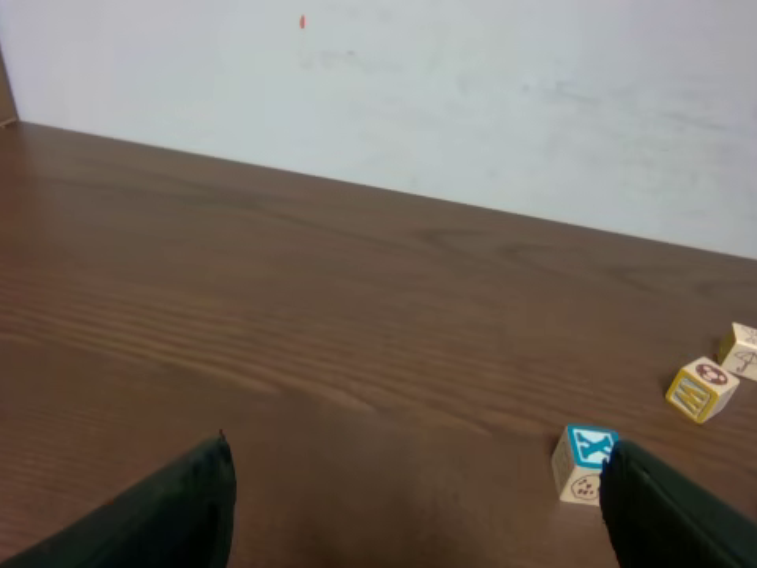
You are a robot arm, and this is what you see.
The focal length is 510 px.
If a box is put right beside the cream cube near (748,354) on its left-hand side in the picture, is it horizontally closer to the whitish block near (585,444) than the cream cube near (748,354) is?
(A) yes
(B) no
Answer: A
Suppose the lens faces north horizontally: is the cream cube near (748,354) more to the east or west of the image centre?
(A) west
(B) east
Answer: B
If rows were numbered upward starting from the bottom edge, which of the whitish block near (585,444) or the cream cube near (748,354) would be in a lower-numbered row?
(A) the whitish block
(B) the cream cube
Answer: A
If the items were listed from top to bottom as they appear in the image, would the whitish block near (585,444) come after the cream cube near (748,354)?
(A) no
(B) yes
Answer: B
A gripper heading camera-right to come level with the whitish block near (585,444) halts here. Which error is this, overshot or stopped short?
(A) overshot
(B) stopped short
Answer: B
